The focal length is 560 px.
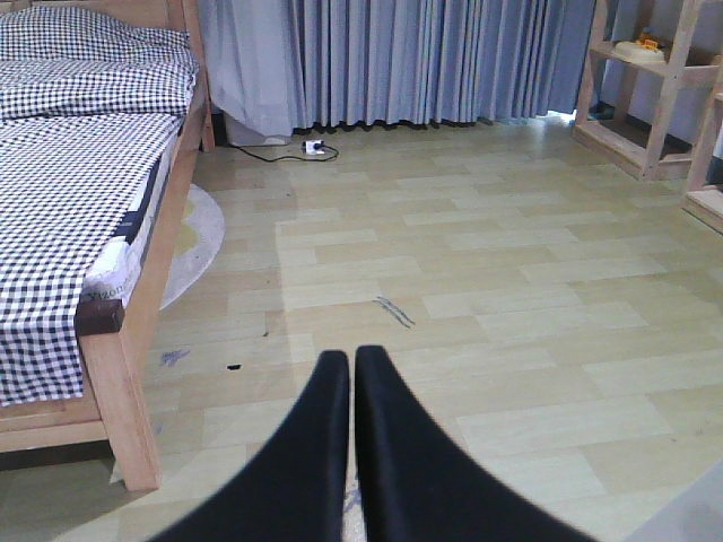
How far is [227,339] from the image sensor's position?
1587mm

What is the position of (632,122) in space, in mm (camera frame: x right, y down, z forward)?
(1536, -685, 3085)

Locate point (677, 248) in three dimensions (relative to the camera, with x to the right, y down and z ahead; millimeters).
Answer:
(1183, 3, 2050)

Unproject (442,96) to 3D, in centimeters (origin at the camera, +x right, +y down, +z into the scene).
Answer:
(51.9, -85.5, 316.8)

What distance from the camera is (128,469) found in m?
1.114

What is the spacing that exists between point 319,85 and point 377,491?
3.131 meters

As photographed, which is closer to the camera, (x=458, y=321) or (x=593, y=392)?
(x=593, y=392)

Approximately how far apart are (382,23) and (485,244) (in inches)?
59.58

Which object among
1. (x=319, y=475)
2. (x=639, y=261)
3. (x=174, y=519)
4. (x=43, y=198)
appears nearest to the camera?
(x=319, y=475)

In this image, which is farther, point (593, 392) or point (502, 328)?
point (502, 328)

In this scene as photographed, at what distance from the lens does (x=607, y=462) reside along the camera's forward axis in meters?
1.235

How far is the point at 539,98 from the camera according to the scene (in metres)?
3.286

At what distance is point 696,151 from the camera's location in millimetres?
2308

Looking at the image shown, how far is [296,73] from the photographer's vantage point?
2.980 metres

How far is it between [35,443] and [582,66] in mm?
3220

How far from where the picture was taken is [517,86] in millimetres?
3233

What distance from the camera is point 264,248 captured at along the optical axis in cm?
204.3

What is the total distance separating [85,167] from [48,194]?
167 mm

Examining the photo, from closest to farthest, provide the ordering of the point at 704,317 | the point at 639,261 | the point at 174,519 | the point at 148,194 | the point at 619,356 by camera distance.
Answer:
the point at 174,519 < the point at 148,194 < the point at 619,356 < the point at 704,317 < the point at 639,261

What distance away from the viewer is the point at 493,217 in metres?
2.265

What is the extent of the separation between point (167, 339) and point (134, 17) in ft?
5.563

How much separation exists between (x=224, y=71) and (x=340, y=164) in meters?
0.735

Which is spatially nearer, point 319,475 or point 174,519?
point 319,475
